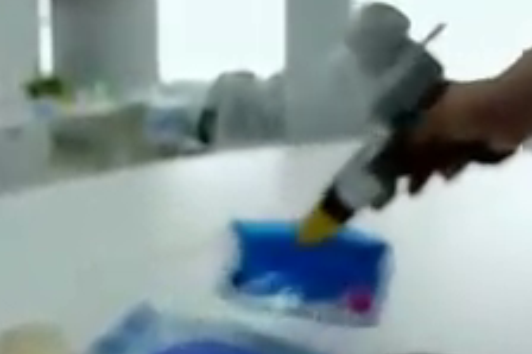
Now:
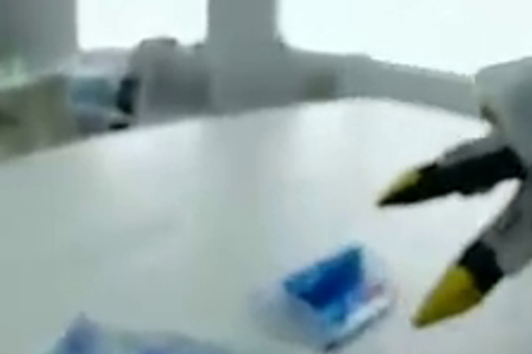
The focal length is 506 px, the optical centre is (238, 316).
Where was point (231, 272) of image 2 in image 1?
hidden
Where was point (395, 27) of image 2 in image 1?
[465, 63]
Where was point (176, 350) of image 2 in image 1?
[227, 334]
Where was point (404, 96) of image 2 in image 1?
hidden
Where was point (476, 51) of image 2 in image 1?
out of view
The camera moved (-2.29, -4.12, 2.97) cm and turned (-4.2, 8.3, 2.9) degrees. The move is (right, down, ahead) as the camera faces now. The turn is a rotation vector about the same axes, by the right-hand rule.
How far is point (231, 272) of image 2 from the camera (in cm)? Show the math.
In image 1: hidden, so can't triangulate
Depth by eye ≈ 53.6 cm
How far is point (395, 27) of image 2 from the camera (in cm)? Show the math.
In image 1: (465, 63)
Lens distortion: too large to triangulate
Depth by eye ≈ 235.8 cm
